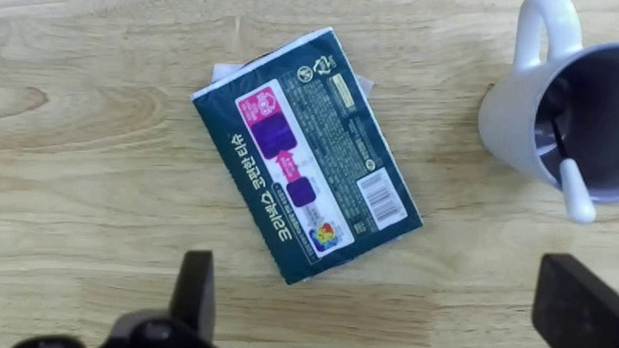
What depth would a depth sensor at the camera report for the dark green packet @ x=304, y=154? Reply in plain English. It may not be in the frame, in which case answer "null".
Answer: Close to 42.8 cm.
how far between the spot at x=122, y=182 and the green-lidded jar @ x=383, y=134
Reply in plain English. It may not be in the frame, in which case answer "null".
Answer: null
Need the closer of the spot at x=72, y=323 and the spot at x=566, y=275 to the camera. Reply in plain English.
Answer: The spot at x=566, y=275 is closer to the camera.
